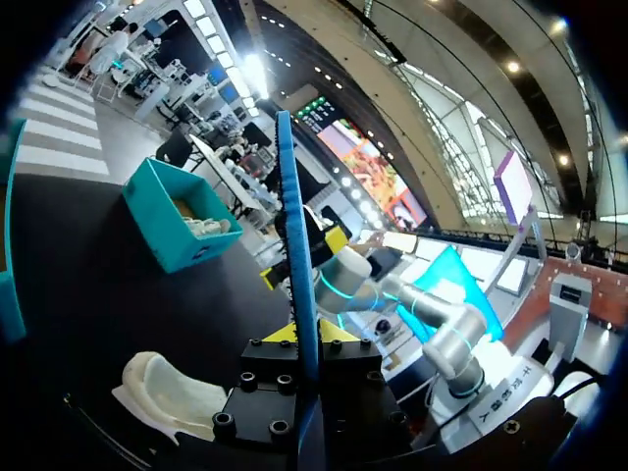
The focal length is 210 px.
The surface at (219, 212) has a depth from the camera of 0.77m.
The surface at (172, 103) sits 3.57m from the camera.
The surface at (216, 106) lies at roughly 4.94m from the camera.
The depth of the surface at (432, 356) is 0.39m.
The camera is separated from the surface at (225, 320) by 0.52m.
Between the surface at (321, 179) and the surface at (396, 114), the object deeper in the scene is the surface at (321, 179).
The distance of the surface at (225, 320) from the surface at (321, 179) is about 6.58m.
